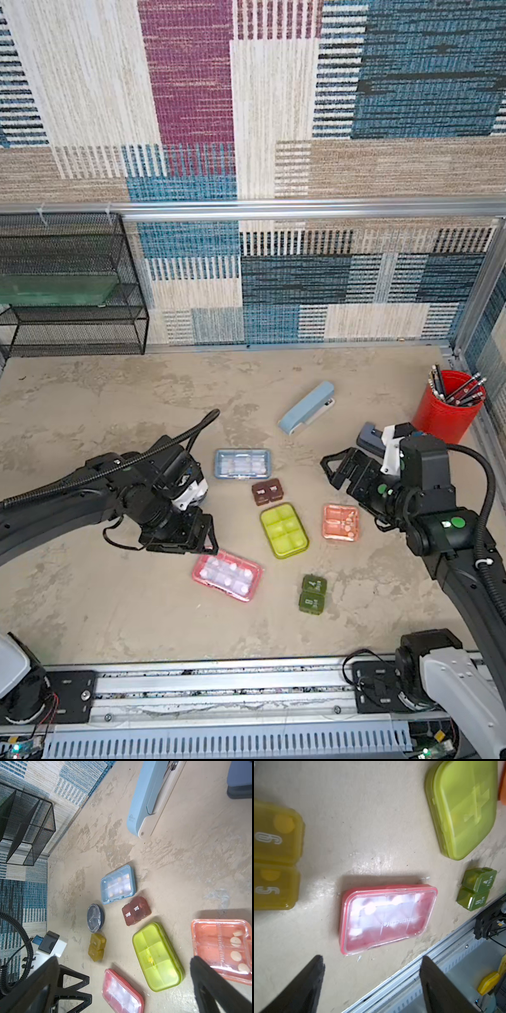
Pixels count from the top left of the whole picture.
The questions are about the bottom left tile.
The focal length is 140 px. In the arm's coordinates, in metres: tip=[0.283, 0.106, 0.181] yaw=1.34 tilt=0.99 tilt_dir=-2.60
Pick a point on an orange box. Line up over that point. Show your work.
Orange box: at (224, 951)
Where the gripper would land: (206, 939)
Gap right in the image: about 0.021 m
Gap up in the image: about -0.011 m
Image right, in the arm's axes = (cos(yaw), sin(yaw)) = (cos(1.34), sin(1.34)) = (0.229, 0.973)
Image up, in the arm's axes = (-sin(yaw), cos(yaw)) = (-0.973, 0.229)
Move = gap right * image right + gap up * image up = 0.021 * (0.229, 0.973) + (-0.011) * (-0.973, 0.229) = (0.016, 0.018) m
Target = tip + move = (0.283, 0.106) + (0.016, 0.018) = (0.299, 0.124) m
Length of the move = sqrt(0.016^2 + 0.018^2) = 0.024 m
Lined up to begin with (within 0.02 m)? 0.024 >= 0.02, so no
